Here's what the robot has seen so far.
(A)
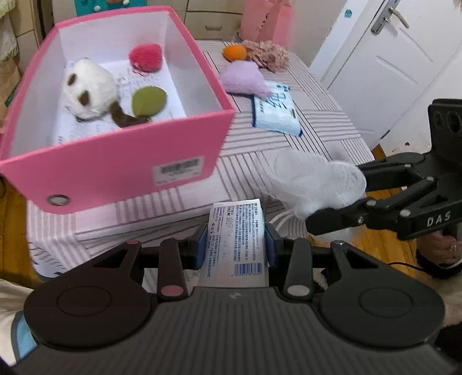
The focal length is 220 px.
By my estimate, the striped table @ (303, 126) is 14.0 inches from the camera.
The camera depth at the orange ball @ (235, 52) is 14.8 inches.
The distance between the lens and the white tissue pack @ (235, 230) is 5.4 inches.
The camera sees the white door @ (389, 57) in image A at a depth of 25.6 inches.
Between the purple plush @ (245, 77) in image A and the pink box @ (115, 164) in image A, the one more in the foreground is the pink box.
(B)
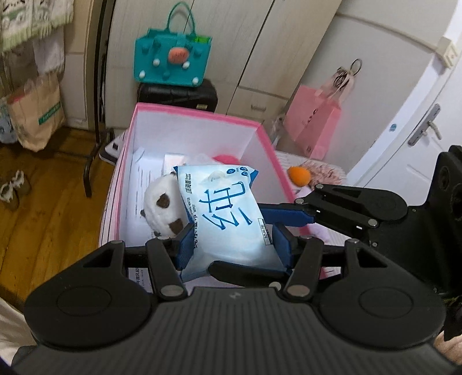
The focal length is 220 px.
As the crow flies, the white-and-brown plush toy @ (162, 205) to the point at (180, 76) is 28.6 inches.
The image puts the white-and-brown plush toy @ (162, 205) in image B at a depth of 9.2 inches.
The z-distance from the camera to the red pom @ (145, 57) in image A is 11.8 inches.
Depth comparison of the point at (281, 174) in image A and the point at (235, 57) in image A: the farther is the point at (235, 57) in image A.
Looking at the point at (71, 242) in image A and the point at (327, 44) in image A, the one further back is the point at (327, 44) in image A.
